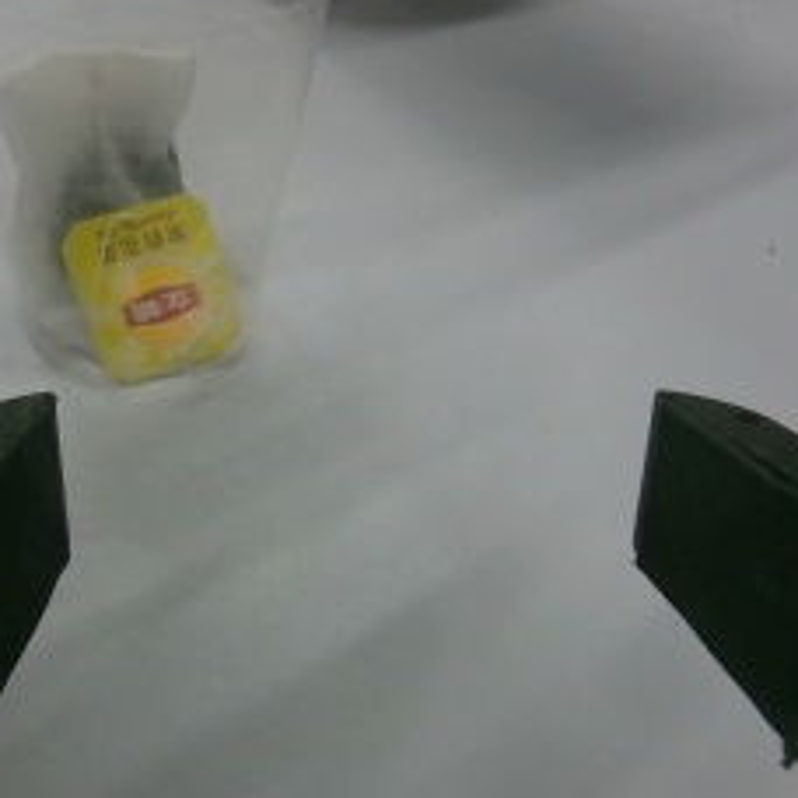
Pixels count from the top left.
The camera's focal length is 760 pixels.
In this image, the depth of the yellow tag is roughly 145 millimeters.
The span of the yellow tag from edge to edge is 28 millimeters.
